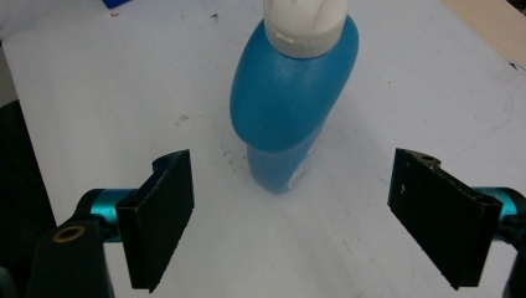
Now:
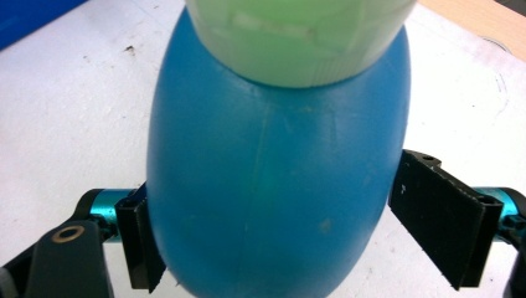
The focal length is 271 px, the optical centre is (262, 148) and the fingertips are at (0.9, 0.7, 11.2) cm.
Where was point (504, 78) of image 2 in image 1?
[513, 101]
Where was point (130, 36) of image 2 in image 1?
[217, 6]
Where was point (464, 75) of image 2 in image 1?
[478, 91]
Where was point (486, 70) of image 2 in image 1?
[501, 91]
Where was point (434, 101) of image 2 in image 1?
[443, 106]
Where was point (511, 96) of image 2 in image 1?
[513, 117]
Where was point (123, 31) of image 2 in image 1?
[212, 1]
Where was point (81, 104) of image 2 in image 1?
[173, 51]
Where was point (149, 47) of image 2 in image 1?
[229, 18]
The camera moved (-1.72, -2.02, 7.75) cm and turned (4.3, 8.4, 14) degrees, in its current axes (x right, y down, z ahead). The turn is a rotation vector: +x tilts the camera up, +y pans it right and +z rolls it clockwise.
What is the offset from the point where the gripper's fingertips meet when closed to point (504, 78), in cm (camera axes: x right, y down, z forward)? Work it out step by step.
Same point in image 1: (513, 101)
Lens distortion: small
With the camera's turn undone = (513, 101) rotated by (-4.3, -8.4, -14) degrees = (431, 78)
Shift in x = 431 - 504 = -73 px
Pixels from centre = 431 - 262 = 169 px
Depth = (focal length × move right - pixels from centre × move ahead) / shift = (271 × (-1.72) - 169 × 7.75) / (-73) = (-466.12 - 1309.75) / (-73) = -1775.87 / (-73) = 24.3 cm
Right of the camera ≈ 21.9 cm
Down from the camera ≈ -6.4 cm
From the fingertips = (right, down, depth) - fingertips = (21.9, -6.4, 24.3) - (0.9, 0.7, 11.2) = (21.0, -7.1, 13.1) cm
Would closing now pinch that exact spot? no
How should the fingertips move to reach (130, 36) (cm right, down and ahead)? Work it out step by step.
Same point in image 1: (217, 6)
Lens distortion: small
With the camera's turn undone = (217, 6) rotated by (-4.3, -8.4, -14) degrees = (146, 45)
Shift in x = 146 - 130 = 16 px
Pixels from centre = 146 - 262 = -116 px
Depth = (focal length × move right - pixels from centre × move ahead) / shift = (271 × (-1.72) - (-116) × 7.75) / 16 = (-466.12 - (-899)) / 16 = 432.88 / 16 = 27.1 cm
Right of the camera = (x - centre x) × depth / focal length = (130 - 262) × 27.1 / 271 = -13.2 cm
Down from the camera = (y - centre y) × depth / focal length = (36 - 148) × 27.1 / 271 = -11.2 cm
From the fingertips = (right, down, depth) - fingertips = (-13.2, -11.2, 27.1) - (0.9, 0.7, 11.2) = (-14.1, -11.9, 15.9) cm
Would closing now pinch that exact spot? no
